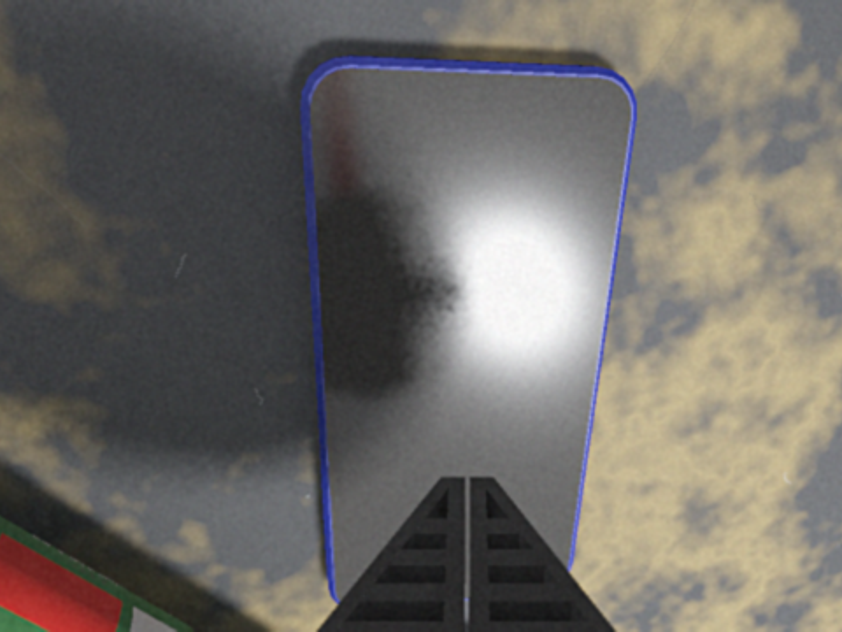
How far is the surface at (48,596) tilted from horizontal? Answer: Approximately 87 deg
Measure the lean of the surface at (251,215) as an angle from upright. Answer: Approximately 90 deg
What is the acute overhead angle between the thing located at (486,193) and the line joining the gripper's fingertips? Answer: Approximately 88 deg
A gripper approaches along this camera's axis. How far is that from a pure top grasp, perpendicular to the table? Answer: Approximately 25 deg
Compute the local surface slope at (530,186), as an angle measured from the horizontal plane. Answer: Approximately 0 deg
